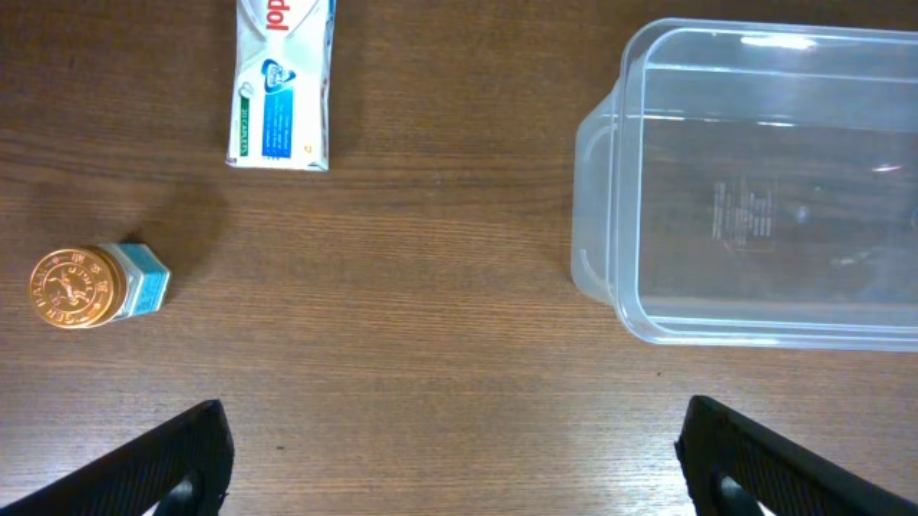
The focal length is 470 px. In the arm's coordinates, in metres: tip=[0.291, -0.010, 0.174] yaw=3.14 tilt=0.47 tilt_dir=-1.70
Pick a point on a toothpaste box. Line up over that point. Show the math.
Toothpaste box: pixel (278, 129)
Going straight down, the gripper lands at: (439, 317)
Error right in the image ≈ -0.085 m
Error up in the image ≈ 0.102 m
Image right, in the arm's axes = (cos(yaw), sin(yaw)) = (cos(3.14), sin(3.14)) = (-1.000, 0.002)
Image up, in the arm's axes = (-sin(yaw), cos(yaw)) = (-0.002, -1.000)
Move = error right × image right + error up × image up = -0.085 × (-1.000, 0.002) + 0.102 × (-0.002, -1.000) = (0.085, -0.102) m
New position = tip + move = (0.291, -0.010) + (0.085, -0.102) = (0.376, -0.112) m
Distance to move = √(0.085² + (-0.102)²) = 0.133 m
Lined up before moving (within 0.02 m)? 0.133 ≥ 0.02, so no
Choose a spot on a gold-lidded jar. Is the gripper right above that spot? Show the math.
Gold-lidded jar: pixel (78, 284)
Going straight down, the gripper lands at: (439, 317)
Error right in the image ≈ -0.169 m
Error up in the image ≈ 0.022 m
Image right, in the arm's axes = (cos(yaw), sin(yaw)) = (cos(3.14), sin(3.14)) = (-1.000, 0.002)
Image up, in the arm's axes = (-sin(yaw), cos(yaw)) = (-0.002, -1.000)
Move = error right × image right + error up × image up = -0.169 × (-1.000, 0.002) + 0.022 × (-0.002, -1.000) = (0.169, -0.022) m
New position = tip + move = (0.291, -0.010) + (0.169, -0.022) = (0.460, -0.032) m
Distance to move = √(0.169² + (-0.022)²) = 0.170 m
Lined up (within 0.02 m)? 0.170 ≥ 0.02, so no
